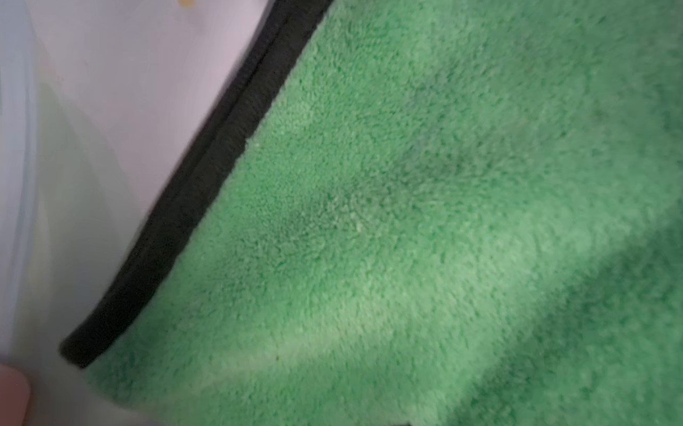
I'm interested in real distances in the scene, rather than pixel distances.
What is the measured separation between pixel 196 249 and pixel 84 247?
0.044 meters

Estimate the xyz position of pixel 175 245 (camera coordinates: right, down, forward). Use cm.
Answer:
(-5.4, 1.0, 10.9)

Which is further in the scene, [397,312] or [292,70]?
[292,70]

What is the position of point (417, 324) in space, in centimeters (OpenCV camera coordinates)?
(1.9, 2.7, 9.4)

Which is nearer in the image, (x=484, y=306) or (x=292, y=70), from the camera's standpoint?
(x=484, y=306)

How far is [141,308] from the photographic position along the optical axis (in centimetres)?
10.6

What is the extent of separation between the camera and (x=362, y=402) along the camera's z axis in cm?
9.3

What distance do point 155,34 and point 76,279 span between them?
87mm

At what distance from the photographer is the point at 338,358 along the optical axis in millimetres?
95

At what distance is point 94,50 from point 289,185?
0.303ft

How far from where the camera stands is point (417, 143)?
0.104m

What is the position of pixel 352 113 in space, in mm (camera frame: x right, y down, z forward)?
(3, -29, 110)

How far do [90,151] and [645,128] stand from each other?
16.7 centimetres

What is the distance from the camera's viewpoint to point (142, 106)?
0.120 m

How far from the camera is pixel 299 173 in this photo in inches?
4.28

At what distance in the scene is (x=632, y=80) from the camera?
0.333ft

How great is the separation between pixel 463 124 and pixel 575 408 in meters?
0.071

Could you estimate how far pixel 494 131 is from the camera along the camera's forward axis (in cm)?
10.1

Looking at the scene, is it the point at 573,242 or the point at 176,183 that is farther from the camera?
the point at 176,183

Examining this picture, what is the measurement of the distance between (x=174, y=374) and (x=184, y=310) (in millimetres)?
17

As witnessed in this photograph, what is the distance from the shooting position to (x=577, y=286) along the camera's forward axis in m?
0.093
